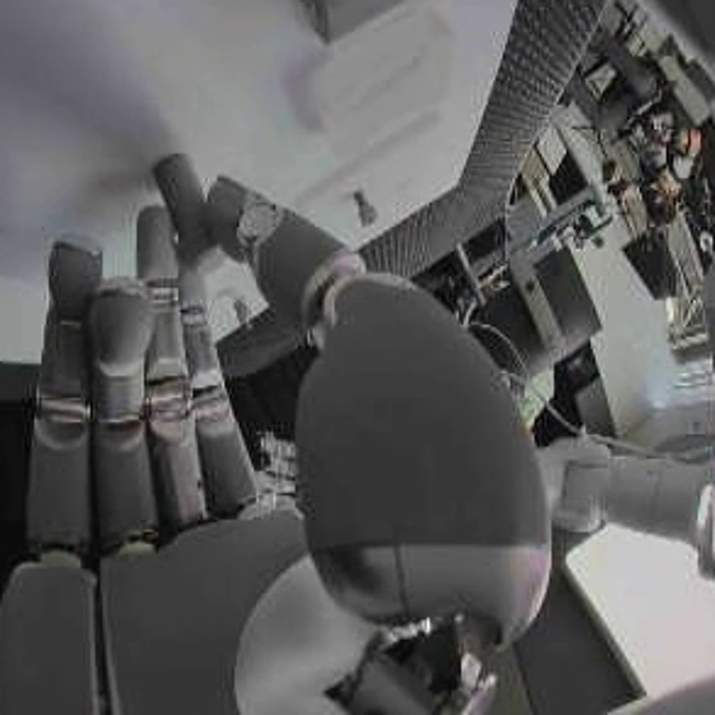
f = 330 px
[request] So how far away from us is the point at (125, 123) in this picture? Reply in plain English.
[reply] Its depth is about 3.1 inches.
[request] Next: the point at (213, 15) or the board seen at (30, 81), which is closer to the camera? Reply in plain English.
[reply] The board seen at (30, 81) sits closer.
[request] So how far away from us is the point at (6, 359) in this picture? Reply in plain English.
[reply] It's roughly 5.6 inches from the lens.
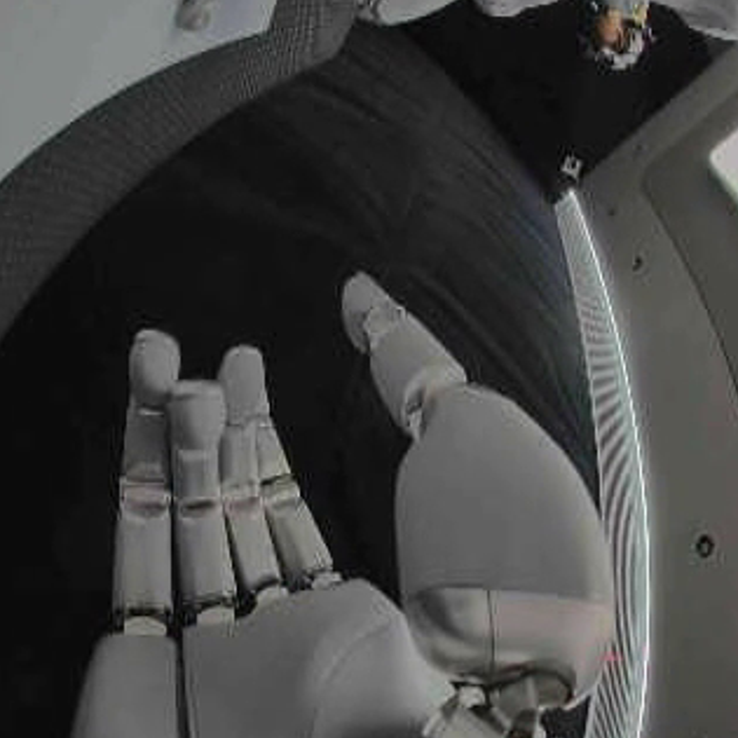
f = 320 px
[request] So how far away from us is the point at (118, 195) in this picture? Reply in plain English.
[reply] Its depth is about 8.8 inches.
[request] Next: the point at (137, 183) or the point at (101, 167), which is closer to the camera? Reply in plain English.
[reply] The point at (101, 167) sits closer.
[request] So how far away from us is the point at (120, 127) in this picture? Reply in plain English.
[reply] It's roughly 6.9 inches from the lens.
